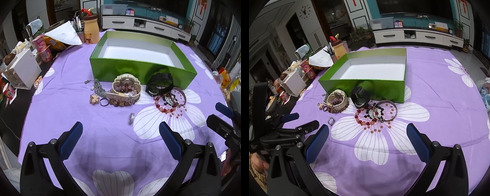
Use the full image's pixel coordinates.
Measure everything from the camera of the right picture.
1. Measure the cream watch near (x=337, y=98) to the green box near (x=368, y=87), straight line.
about 0.120 m
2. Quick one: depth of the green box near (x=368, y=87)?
about 0.229 m
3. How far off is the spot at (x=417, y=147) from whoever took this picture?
about 0.077 m
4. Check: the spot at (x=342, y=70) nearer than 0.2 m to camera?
no
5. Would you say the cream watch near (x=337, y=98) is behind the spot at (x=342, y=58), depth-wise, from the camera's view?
no
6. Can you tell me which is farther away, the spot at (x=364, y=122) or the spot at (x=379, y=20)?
the spot at (x=379, y=20)
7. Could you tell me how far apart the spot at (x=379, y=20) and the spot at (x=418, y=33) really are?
about 0.788 m
